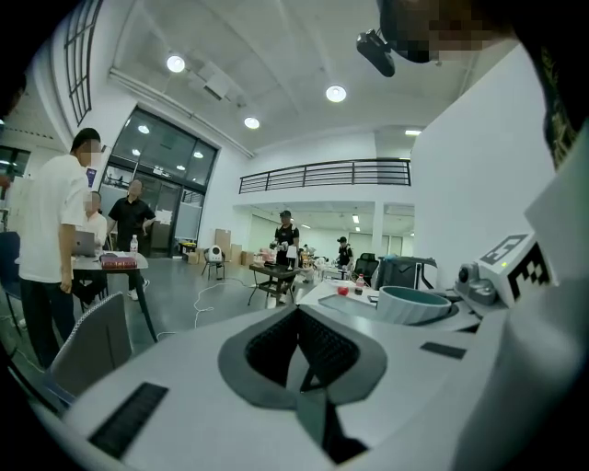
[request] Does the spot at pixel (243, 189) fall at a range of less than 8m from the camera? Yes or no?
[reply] yes
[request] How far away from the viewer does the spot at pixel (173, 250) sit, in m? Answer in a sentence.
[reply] From where the picture was taken, the spot at pixel (173, 250) is about 3.8m away.
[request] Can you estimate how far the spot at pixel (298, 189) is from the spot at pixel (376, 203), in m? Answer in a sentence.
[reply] The estimated distance from the spot at pixel (298, 189) to the spot at pixel (376, 203) is 2.2m.
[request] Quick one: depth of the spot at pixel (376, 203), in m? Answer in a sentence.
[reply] The distance between the lens and the spot at pixel (376, 203) is 3.1m.
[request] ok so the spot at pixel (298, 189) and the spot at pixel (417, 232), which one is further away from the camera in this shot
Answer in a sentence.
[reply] Between the spot at pixel (298, 189) and the spot at pixel (417, 232), the greater distance from the camera belongs to the spot at pixel (298, 189).
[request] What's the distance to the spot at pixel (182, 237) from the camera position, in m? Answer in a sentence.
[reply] From the lens, the spot at pixel (182, 237) is about 4.1m away.
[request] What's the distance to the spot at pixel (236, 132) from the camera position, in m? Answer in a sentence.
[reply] As far as I can tell, the spot at pixel (236, 132) is 4.5m from the camera.
